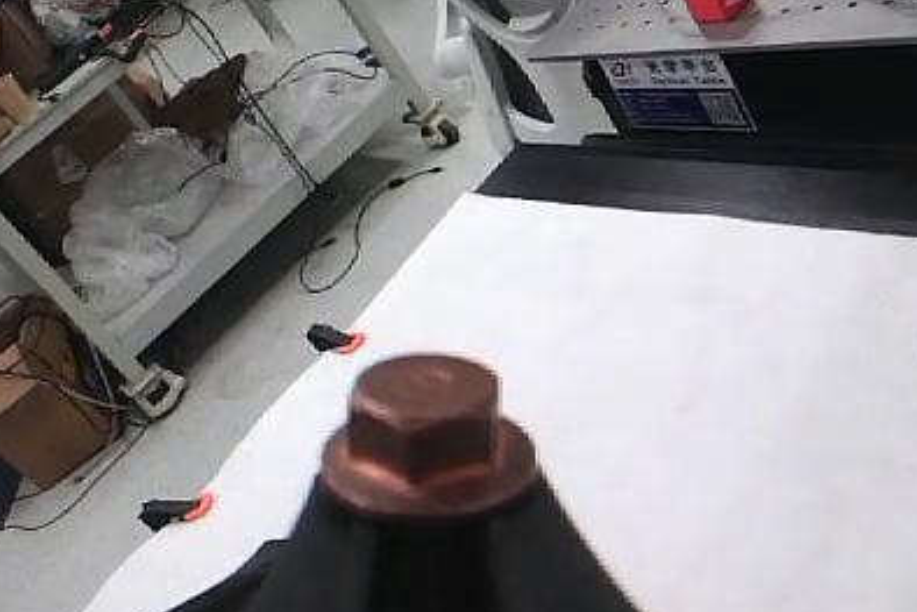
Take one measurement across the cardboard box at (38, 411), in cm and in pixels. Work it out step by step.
Physical span ≈ 28.6 cm
Opposite edges: (9, 350), (69, 473)
Span in pixels = √((69 − 9)² + (473 − 350)²) = 137 px
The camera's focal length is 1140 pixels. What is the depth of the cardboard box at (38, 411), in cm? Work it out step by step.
Distance = focal length × physical span ÷ span in pixels = 1140 × 28.6 ÷ 137 = 238.0 cm
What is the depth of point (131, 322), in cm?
239.2
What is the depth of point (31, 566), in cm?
218.3
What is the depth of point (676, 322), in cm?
65.1
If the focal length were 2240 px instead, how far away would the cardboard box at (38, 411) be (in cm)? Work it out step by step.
Distance = focal length × physical span ÷ span in pixels = 2240 × 28.6 ÷ 137 = 467.6 cm
